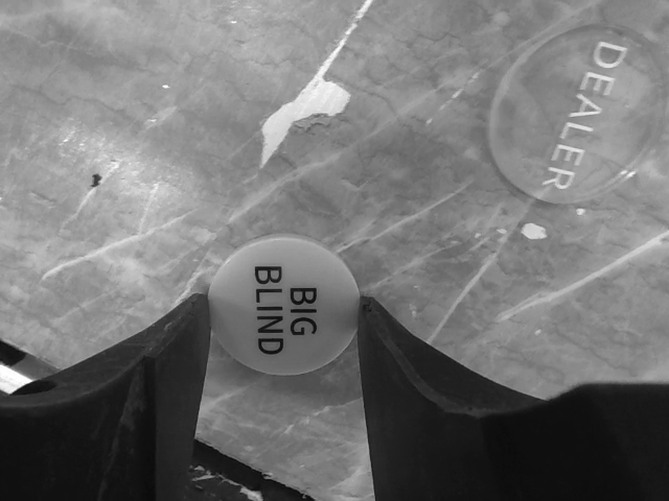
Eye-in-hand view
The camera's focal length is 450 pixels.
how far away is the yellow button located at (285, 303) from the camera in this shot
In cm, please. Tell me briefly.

14.5cm from the camera.

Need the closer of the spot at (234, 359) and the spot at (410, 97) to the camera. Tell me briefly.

The spot at (410, 97) is closest.

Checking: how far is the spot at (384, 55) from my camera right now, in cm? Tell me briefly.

About 12.9cm from the camera.

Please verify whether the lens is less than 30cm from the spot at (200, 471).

Yes

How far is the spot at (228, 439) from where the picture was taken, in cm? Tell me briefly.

It's about 17.1cm away.

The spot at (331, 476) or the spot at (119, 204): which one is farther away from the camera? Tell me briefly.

Looks like the spot at (331, 476).

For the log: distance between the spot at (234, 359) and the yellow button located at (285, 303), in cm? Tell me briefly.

Straight line: 3.3cm.

